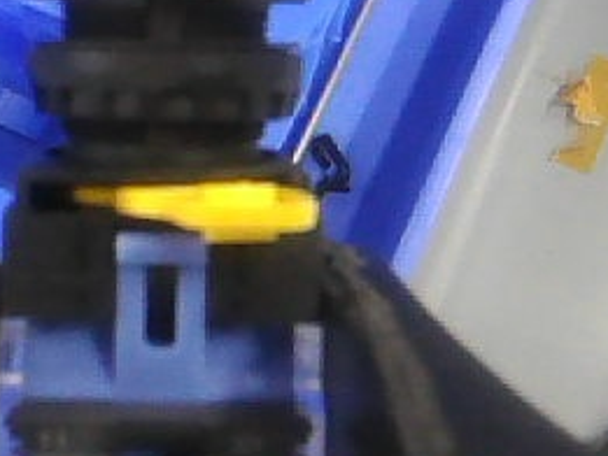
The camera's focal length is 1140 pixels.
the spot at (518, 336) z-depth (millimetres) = 1205
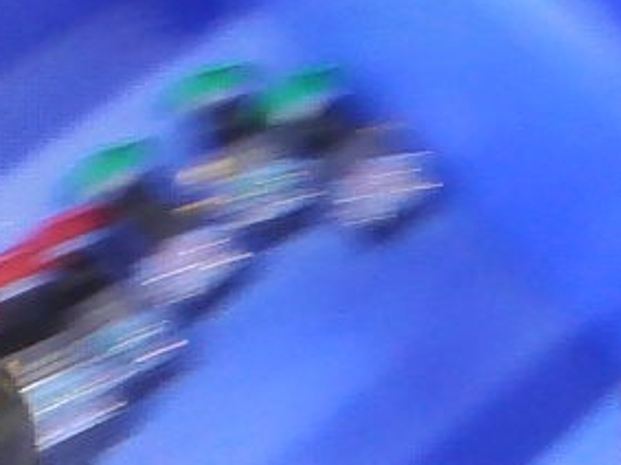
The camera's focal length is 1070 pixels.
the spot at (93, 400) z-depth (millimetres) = 382
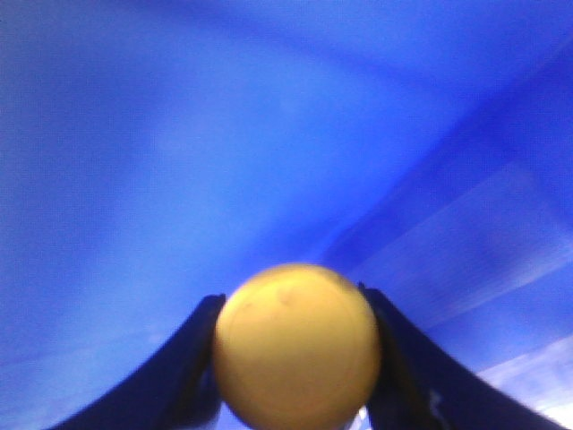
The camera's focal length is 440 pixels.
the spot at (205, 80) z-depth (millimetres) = 89
